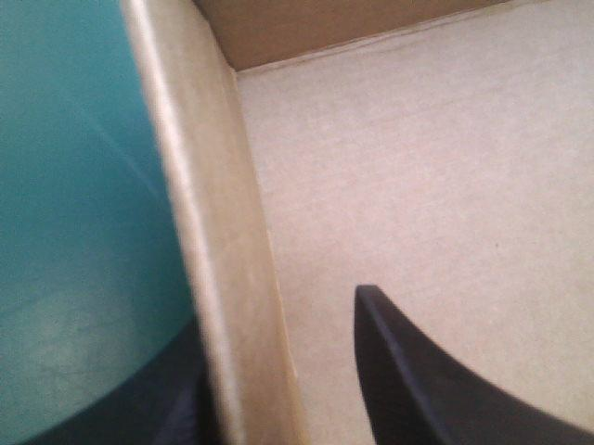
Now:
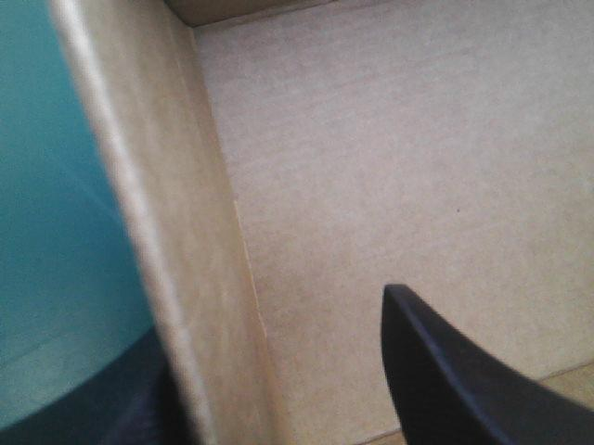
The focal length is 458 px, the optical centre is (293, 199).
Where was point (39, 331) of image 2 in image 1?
[39, 281]
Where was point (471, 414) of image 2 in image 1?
on the gripper
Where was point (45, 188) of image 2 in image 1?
[46, 117]
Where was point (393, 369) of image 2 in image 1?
on the gripper
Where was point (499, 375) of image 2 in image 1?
on the gripper
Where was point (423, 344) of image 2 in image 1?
on the gripper
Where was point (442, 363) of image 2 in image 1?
on the gripper
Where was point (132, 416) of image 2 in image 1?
on the gripper
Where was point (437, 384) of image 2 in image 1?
on the gripper
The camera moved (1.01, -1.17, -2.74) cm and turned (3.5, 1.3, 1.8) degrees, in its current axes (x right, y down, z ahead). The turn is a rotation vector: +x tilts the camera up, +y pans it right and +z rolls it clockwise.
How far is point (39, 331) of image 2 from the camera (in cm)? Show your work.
Match in image 1: (39, 281)
Lens distortion: small
Without the rotation = (39, 281) rotated by (-3.5, -1.3, -1.8) degrees = (25, 320)
Disparity in x = 25 - 39 = -14 px
Pixels from centre = 25 - 293 = -268 px
Depth = (focal length × move right - pixels from centre × move ahead) / disparity = (458 × 1.01 - (-268) × (-2.74)) / (-14) = (462.58 - 734.32) / (-14) = -271.74 / (-14) = 19.4 cm
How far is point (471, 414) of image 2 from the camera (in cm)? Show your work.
Match in image 1: it moves with the camera, so can't triangulate
Depth by eye ≈ 6.5 cm
